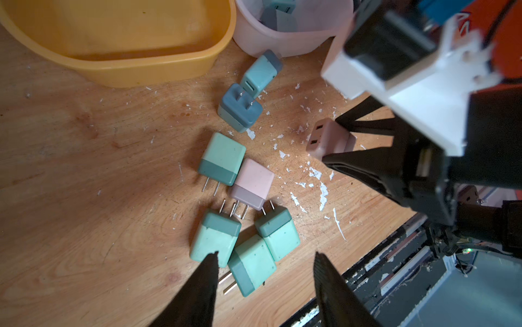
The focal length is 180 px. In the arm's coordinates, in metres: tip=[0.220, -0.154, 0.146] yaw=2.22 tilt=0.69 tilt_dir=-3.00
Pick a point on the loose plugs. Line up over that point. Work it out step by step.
Loose plugs: at (221, 158)
Going straight down, the gripper lands at: (227, 221)
Gap right in the picture ≈ -0.006 m
Gap up in the picture ≈ 0.063 m
Picture right, in the arm's axes = (cos(yaw), sin(yaw)) = (cos(2.22), sin(2.22)) = (-0.605, 0.797)
Picture up, in the arm's axes = (-sin(yaw), cos(yaw)) = (-0.797, -0.605)
Move = gap right × picture right + gap up × picture up = -0.006 × (-0.605, 0.797) + 0.063 × (-0.797, -0.605) = (-0.047, -0.043) m
New position = tip + move = (0.220, -0.154) + (-0.047, -0.043) = (0.173, -0.197) m
Length of the move = √((-0.047)² + (-0.043)²) = 0.064 m
Lined up before the move (within 0.02 m)? 0.064 ≥ 0.02, so no
